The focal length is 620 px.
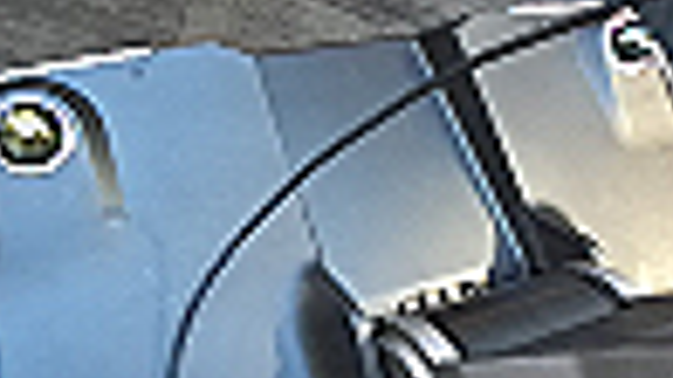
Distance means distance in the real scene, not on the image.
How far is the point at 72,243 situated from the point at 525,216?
358 millimetres

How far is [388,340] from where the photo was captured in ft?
1.238

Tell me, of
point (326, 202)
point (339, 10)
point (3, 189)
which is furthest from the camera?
point (339, 10)

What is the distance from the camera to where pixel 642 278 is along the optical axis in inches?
21.22

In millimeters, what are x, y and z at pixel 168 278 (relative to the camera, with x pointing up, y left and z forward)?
(-60, 112, 403)

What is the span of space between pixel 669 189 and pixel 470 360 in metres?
0.364

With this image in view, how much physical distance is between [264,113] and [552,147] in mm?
260

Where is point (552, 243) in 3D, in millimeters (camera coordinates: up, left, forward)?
(-47, -180, 520)

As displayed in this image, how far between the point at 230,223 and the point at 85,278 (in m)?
0.103

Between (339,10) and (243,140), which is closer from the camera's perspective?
(243,140)

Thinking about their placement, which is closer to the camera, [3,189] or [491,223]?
[3,189]

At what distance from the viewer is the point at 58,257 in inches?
15.15

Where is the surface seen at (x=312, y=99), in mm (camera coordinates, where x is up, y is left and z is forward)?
(76, 21, 545)

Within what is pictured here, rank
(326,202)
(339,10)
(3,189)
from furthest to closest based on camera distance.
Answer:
(339,10), (326,202), (3,189)

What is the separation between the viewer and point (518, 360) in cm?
29.9

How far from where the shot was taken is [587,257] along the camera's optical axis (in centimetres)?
52.0

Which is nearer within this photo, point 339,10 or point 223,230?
point 223,230

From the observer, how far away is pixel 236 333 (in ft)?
1.322

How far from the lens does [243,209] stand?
0.440 metres

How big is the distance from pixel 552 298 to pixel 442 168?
0.183 meters

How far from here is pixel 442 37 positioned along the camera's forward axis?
0.585 metres

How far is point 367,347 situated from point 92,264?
0.608 ft

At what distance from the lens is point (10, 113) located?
0.399 metres
